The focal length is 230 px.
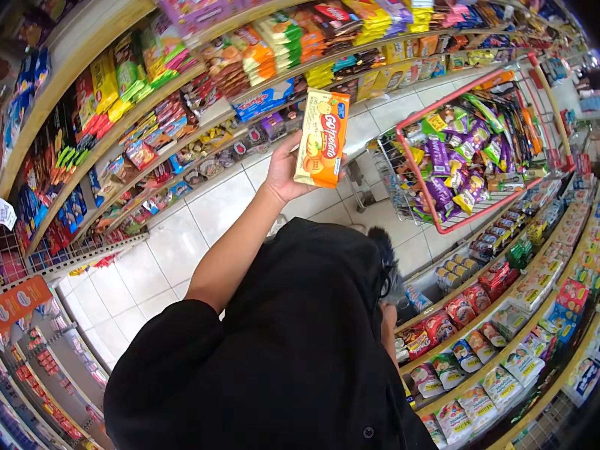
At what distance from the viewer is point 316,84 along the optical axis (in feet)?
2.296

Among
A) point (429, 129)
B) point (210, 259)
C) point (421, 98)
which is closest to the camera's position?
point (210, 259)

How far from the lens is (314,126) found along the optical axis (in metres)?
0.334

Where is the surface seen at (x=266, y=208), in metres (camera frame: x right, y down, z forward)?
(-0.055, -0.027, 0.378)

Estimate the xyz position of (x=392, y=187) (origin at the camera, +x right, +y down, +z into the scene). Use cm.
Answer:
(30.3, -12.1, 71.1)

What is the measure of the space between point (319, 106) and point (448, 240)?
1.346 metres

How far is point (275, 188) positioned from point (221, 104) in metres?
0.394

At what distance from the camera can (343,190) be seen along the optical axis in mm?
1213

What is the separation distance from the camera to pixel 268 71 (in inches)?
17.93

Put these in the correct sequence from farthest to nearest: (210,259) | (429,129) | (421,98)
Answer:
(421,98) > (429,129) > (210,259)

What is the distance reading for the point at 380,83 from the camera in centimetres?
88.9

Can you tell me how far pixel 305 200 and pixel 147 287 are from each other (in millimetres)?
1159

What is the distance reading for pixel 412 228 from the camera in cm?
127.4

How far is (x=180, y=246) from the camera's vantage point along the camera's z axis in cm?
123.2

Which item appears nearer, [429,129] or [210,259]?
[210,259]

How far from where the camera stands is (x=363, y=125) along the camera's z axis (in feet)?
3.810

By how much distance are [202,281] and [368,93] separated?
107.9 centimetres

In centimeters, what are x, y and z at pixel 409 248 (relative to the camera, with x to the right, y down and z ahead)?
(68.3, 14.2, 132.1)

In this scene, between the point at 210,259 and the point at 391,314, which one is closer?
the point at 210,259

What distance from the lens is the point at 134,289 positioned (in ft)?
4.005

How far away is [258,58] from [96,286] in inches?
77.81

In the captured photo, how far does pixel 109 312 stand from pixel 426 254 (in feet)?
8.053
